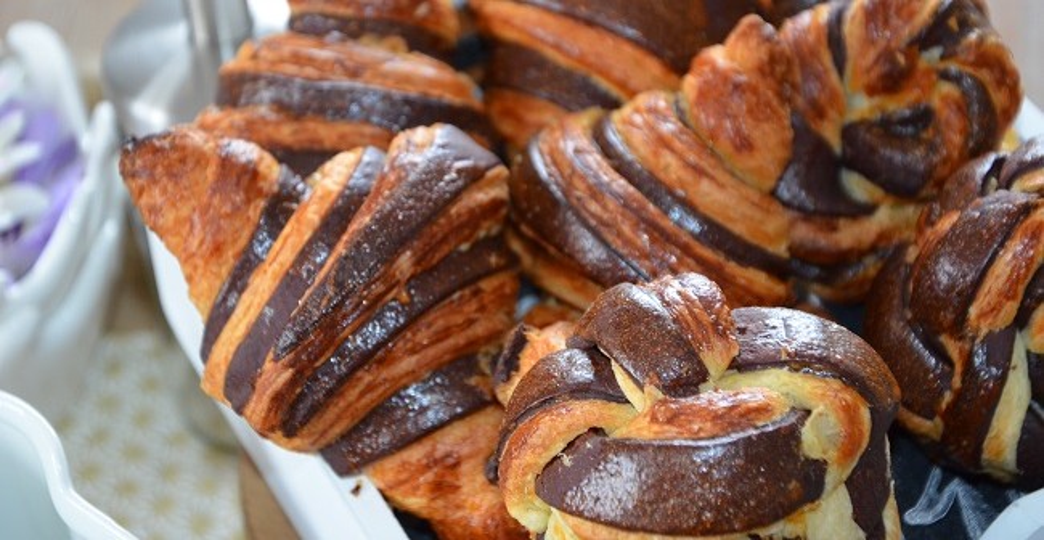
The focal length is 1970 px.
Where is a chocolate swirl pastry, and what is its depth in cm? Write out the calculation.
Location: (334, 97)
Endpoints: (196, 119), (476, 97)
Apparent span = sqrt((476 - 196)^2 + (119 - 97)^2) = 281 px
Actual span: about 7.5 cm
Depth = focal length * actual span / apparent span = 1970 * 7.5 / 281 = 52.6 cm
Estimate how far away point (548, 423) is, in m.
0.42
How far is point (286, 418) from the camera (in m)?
0.47
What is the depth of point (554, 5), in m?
0.54
